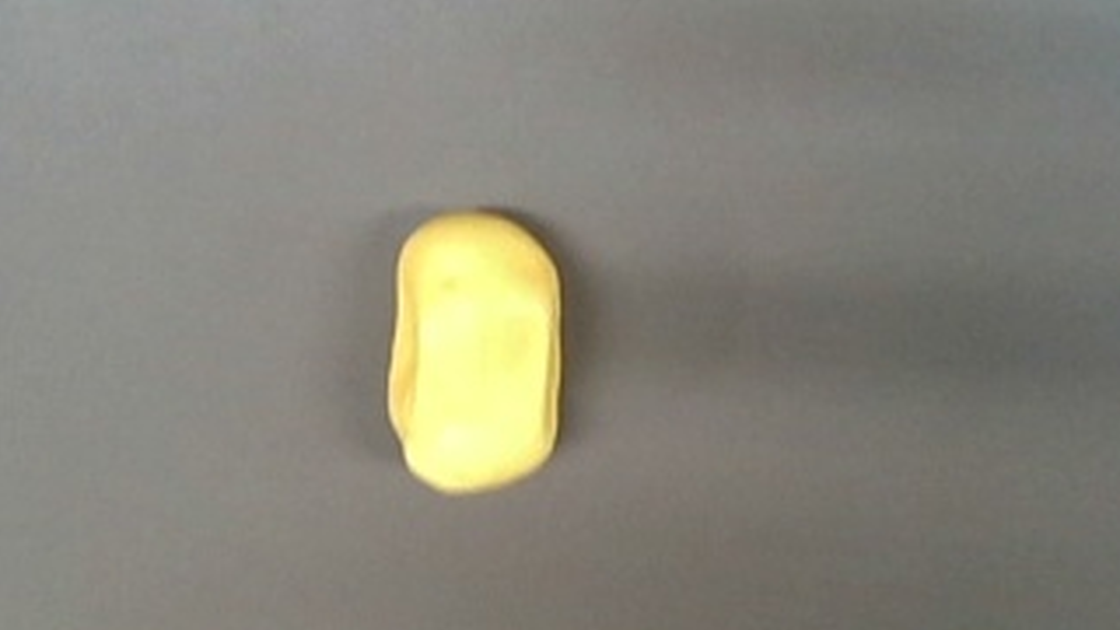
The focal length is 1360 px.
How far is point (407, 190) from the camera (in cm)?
45.6
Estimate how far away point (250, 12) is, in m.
0.44
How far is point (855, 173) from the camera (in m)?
0.45
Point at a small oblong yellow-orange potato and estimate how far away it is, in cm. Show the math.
Position in the image: (481, 285)
Edges: (474, 215), (474, 491)
Apparent span = 491 - 215 = 276 px
Real span ~ 9.0 cm
Depth = focal length * real span / apparent span = 1360 * 9.0 / 276 = 44.3 cm
